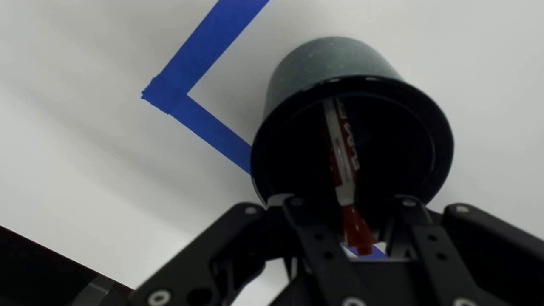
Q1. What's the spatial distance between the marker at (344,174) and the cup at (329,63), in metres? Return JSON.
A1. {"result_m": 0.055}

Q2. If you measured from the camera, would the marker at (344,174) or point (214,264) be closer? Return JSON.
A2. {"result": "point (214,264)"}

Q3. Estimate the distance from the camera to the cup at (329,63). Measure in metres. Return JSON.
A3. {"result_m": 0.151}

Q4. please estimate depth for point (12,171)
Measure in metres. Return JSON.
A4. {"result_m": 0.280}

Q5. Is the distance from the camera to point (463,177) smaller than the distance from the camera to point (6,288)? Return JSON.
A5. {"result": true}

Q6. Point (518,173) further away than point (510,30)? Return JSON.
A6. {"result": true}

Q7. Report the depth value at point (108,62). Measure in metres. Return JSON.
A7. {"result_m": 0.224}

